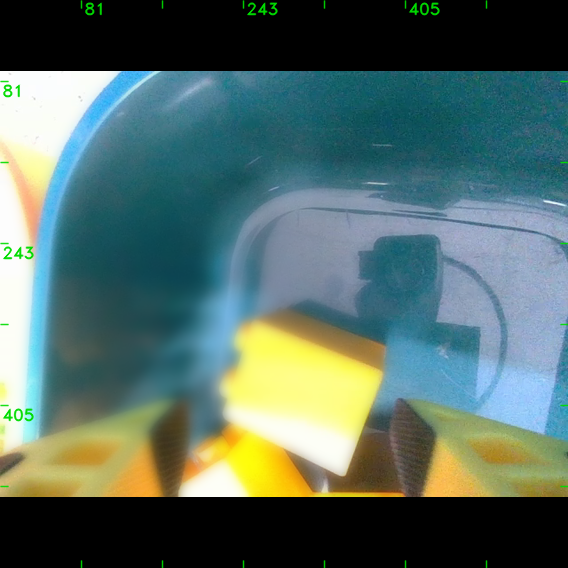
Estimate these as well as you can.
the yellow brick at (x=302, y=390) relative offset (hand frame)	right 0.3 cm, then up 0.5 cm, then forward 0.4 cm
